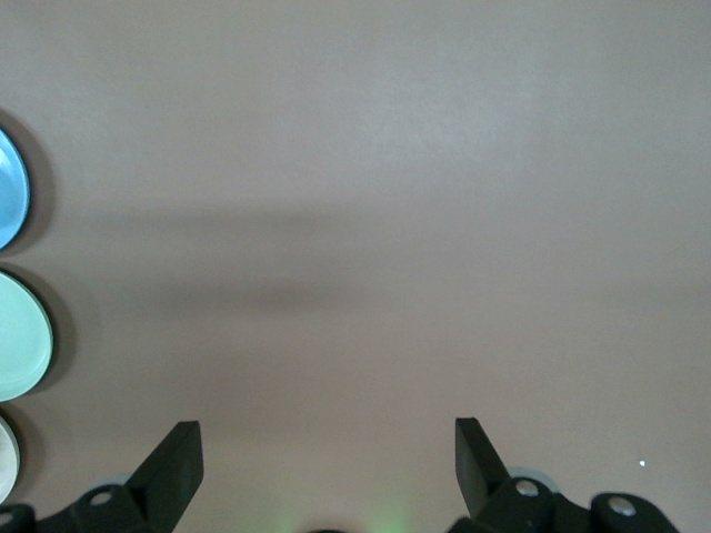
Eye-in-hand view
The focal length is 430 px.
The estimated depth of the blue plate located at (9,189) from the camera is 531 mm.
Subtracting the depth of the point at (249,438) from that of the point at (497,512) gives -536 mm.
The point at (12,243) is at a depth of 560 mm.
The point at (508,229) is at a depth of 556 mm.
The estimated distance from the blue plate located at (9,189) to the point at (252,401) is 414 mm.
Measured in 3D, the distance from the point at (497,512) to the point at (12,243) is 677 mm.
